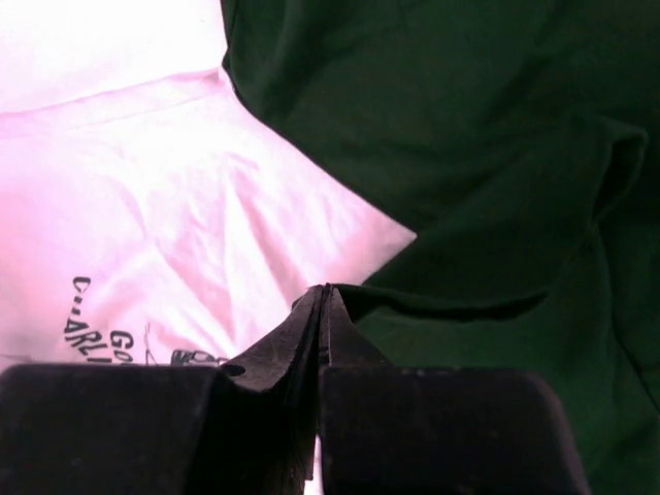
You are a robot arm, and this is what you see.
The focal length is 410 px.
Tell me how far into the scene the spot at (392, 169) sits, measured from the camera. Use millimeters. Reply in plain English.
215 mm.
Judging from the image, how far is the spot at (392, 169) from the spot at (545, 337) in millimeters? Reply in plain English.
~113 mm
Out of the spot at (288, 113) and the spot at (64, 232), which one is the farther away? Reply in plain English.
The spot at (64, 232) is further.
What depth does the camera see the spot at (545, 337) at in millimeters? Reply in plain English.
Close to 197 mm.
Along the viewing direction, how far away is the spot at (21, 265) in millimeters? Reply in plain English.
Roughly 357 mm from the viewpoint.
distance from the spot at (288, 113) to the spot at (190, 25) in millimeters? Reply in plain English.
Just about 86 mm.
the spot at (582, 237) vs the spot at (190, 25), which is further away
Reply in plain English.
The spot at (190, 25) lies farther out.
